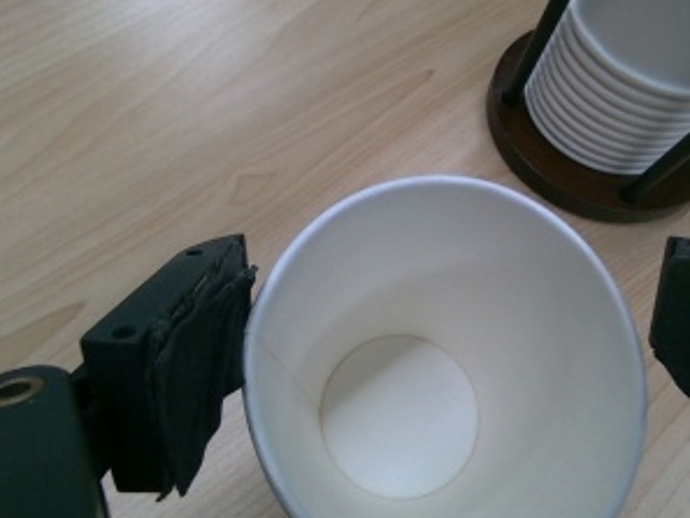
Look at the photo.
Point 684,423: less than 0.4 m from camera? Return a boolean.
True
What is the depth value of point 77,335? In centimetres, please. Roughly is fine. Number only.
18
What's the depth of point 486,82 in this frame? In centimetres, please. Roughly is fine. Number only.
24
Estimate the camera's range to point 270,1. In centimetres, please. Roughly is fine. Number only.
26
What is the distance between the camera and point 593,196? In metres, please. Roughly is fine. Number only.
0.19
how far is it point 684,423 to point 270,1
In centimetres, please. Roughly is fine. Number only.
26
